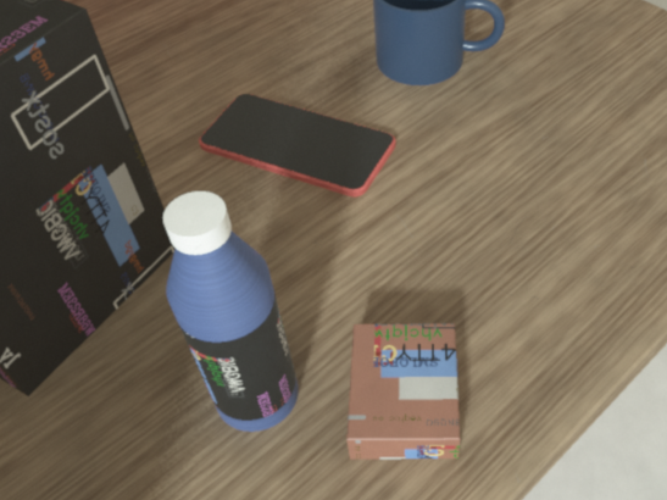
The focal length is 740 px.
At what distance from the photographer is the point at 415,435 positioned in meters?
0.440

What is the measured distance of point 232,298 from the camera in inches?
15.23

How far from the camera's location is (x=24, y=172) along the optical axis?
0.444m

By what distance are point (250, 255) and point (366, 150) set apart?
0.865 feet

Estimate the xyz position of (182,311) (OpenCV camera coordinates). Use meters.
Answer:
(-0.078, 0.032, 0.394)

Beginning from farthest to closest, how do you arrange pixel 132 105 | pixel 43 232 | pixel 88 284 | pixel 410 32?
pixel 132 105, pixel 410 32, pixel 88 284, pixel 43 232

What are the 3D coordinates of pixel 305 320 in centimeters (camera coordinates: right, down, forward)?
(-2.0, 5.0, 53.6)

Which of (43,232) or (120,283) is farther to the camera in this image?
(120,283)

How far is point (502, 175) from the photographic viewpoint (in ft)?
2.011

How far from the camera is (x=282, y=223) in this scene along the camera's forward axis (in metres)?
0.599

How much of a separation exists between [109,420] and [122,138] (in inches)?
7.21

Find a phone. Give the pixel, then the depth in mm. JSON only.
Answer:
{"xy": [299, 144], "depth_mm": 646}

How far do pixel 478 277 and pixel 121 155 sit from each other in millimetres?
262

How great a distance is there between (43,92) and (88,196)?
0.080 meters

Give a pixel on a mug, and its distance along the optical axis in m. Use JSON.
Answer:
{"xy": [427, 33], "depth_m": 0.655}

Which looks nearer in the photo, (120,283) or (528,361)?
(528,361)

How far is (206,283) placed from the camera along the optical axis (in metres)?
0.380

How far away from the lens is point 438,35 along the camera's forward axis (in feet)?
2.163

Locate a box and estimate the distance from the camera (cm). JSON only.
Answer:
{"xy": [404, 392], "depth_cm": 46.0}

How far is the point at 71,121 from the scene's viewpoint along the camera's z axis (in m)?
0.457
